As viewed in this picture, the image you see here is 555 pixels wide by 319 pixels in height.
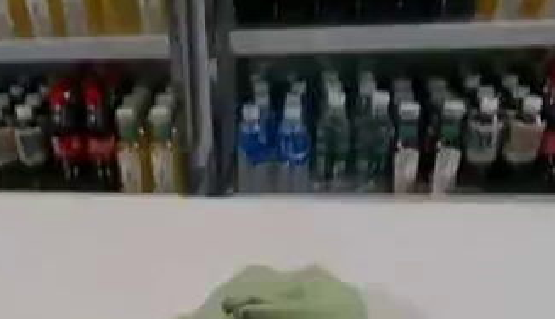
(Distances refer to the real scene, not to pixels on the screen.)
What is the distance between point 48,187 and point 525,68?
3.374 ft

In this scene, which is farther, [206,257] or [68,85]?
[68,85]

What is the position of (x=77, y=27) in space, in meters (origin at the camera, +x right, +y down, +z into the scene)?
(-0.382, -0.248, 1.061)

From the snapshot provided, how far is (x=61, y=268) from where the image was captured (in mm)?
312

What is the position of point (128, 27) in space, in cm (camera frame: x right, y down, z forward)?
(-28.4, -24.6, 106.5)

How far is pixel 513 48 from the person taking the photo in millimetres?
1270

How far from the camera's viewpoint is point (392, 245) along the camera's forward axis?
338 millimetres

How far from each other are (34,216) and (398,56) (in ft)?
3.453

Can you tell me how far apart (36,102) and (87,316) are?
1.010 meters

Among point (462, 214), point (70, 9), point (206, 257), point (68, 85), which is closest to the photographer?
point (206, 257)

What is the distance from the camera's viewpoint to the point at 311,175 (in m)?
1.167

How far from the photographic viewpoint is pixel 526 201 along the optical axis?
44.38 inches

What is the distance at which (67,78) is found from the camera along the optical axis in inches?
46.92

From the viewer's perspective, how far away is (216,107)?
107.9cm

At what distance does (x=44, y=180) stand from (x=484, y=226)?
3.349ft

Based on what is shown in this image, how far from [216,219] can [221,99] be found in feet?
2.420

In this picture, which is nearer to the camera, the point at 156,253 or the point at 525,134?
the point at 156,253

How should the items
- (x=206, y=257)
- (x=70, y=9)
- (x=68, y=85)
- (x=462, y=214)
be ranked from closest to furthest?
(x=206, y=257) < (x=462, y=214) < (x=70, y=9) < (x=68, y=85)

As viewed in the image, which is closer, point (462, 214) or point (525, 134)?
point (462, 214)

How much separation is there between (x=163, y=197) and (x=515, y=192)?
3.058ft

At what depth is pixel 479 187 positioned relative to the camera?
3.799 feet

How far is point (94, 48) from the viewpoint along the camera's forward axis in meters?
1.052

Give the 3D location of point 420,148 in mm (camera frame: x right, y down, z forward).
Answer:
(275, -18, 1153)
